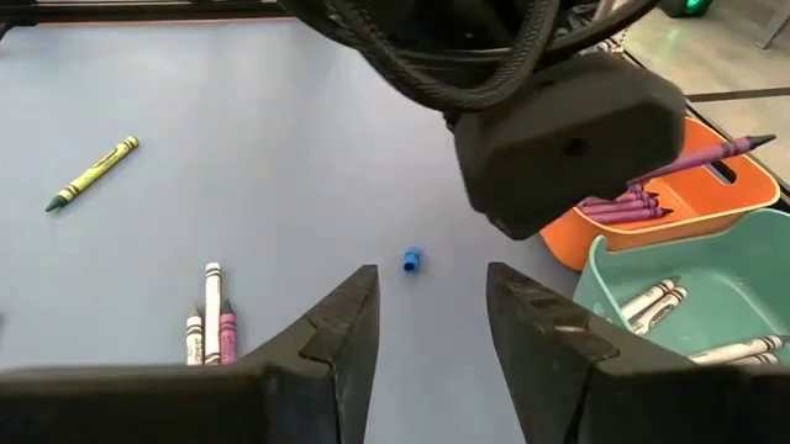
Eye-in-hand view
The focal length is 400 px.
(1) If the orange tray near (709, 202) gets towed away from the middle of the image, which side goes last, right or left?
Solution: Left
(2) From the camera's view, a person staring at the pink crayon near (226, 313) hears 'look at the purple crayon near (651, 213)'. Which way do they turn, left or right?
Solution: Right
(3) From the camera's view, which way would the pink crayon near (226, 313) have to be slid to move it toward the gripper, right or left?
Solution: Right
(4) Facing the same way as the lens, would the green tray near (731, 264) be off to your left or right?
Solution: Right
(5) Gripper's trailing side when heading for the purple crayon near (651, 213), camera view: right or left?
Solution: Left
